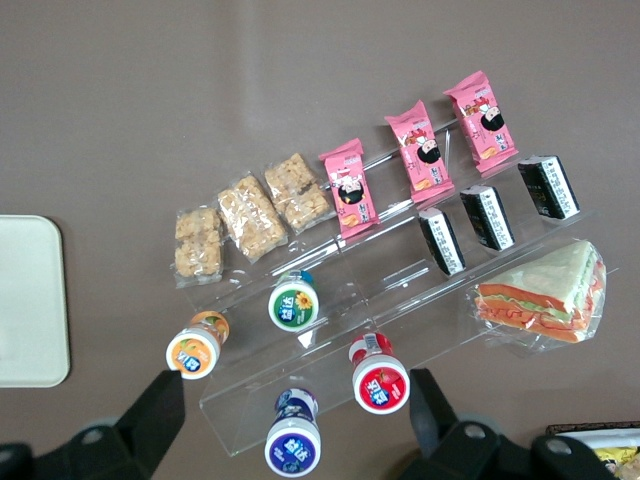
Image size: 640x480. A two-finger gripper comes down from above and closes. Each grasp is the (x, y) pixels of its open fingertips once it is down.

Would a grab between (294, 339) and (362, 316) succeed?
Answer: No

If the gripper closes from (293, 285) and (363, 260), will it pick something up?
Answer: No

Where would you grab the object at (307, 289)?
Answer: [[263, 294], [326, 305]]

